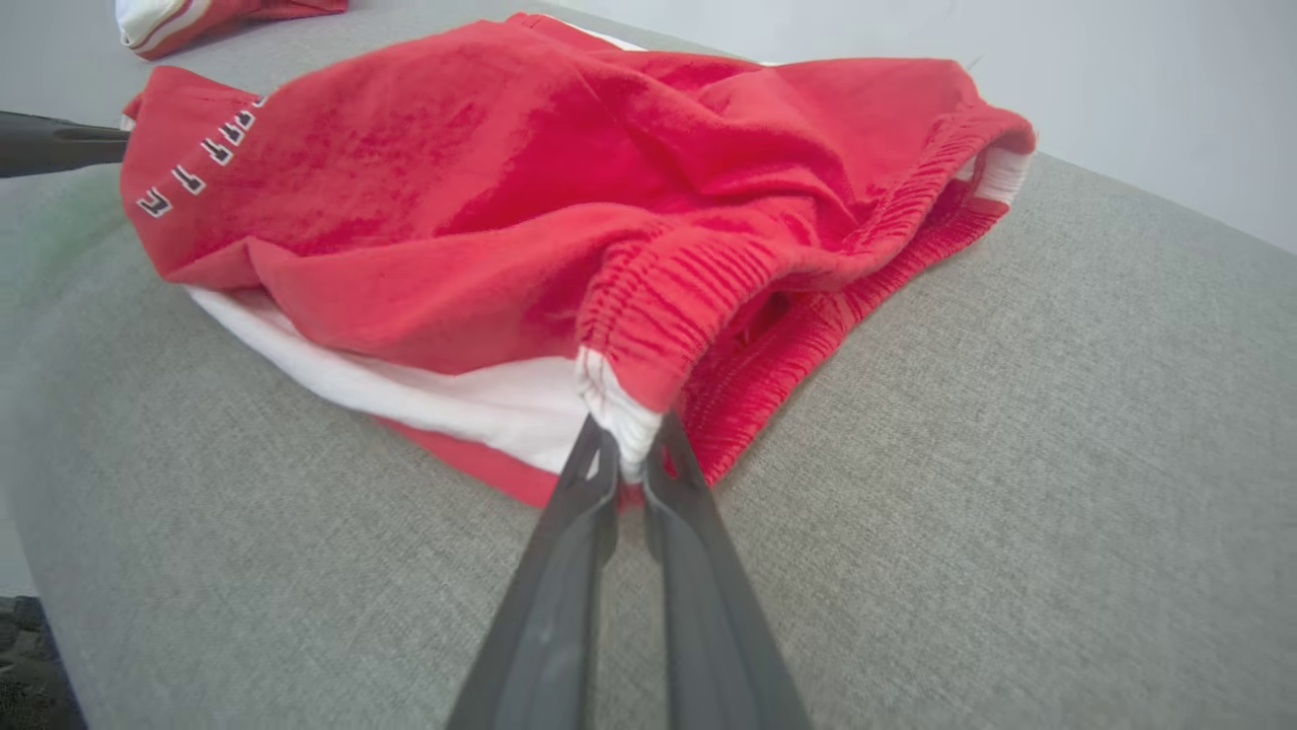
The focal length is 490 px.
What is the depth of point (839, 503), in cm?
12.8
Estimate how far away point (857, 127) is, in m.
0.202
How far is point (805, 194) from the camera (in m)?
0.166
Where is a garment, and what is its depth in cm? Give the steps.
Pixel: (434, 170)
Opposite edges: (128, 214), (883, 298)
Span in the image = sqrt((883 - 128)^2 + (298 - 214)^2) = 760 px
True span ≈ 25.9 cm
Distance from the camera = focal length * true span / span in the image = 490 * 25.9 / 760 = 16.7 cm
